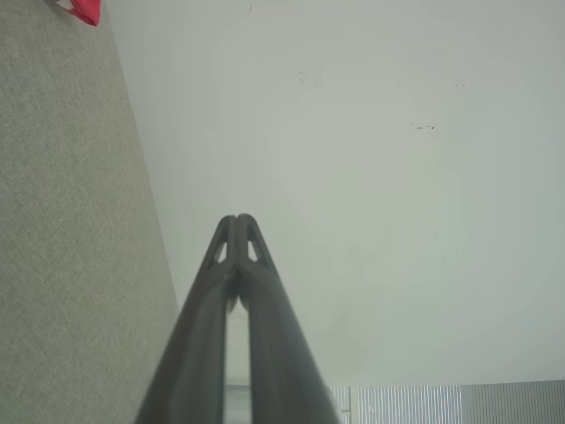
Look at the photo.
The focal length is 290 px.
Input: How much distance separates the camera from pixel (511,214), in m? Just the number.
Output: 0.706
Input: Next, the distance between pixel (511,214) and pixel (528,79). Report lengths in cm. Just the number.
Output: 30.8
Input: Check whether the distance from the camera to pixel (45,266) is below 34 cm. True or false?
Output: true
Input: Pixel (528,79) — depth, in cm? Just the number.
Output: 53.8
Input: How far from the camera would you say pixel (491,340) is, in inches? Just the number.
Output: 38.8
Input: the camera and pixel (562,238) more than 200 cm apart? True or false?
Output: false
